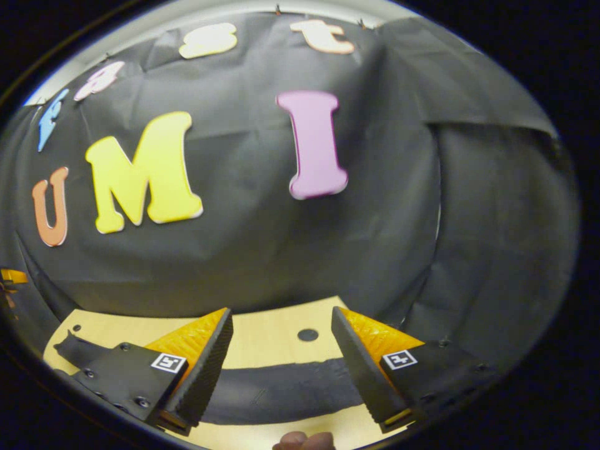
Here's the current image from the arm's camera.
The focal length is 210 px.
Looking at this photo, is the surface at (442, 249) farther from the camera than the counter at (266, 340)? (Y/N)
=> Y
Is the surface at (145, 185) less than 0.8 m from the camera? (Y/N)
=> Y
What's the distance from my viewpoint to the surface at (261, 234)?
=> Roughly 49.0 cm.
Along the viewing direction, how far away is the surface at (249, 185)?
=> Approximately 45.1 cm.
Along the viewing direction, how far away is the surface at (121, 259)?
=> Close to 39.9 cm.
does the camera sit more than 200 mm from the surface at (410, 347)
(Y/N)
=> N
